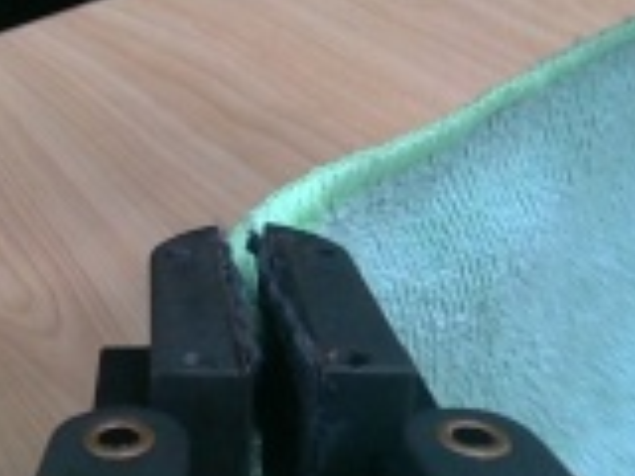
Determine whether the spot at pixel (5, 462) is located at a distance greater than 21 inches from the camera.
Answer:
Nope
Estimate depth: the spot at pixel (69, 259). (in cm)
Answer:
27 centimetres
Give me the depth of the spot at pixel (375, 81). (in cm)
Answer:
37 centimetres
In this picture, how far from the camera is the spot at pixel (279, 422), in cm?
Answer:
9 centimetres
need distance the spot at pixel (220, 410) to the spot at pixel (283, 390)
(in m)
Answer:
0.01 metres
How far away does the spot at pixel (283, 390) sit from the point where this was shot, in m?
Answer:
0.09 metres
